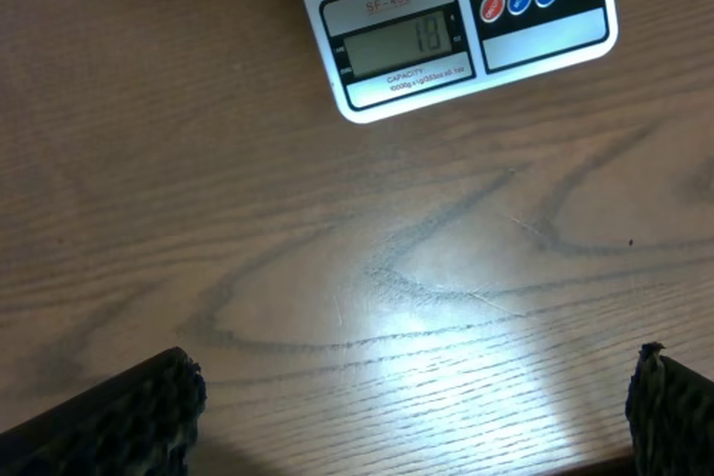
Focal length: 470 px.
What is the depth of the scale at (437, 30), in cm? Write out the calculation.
True size ≈ 15.2 cm
Edges: (318, 42), (614, 42)
Apparent size = 614 - 318 = 296 px
Distance from the camera = focal length · true size / apparent size = 470 · 15.2 / 296 = 24.1 cm
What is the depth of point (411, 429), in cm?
28.7
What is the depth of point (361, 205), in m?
0.264
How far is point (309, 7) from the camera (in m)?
0.227
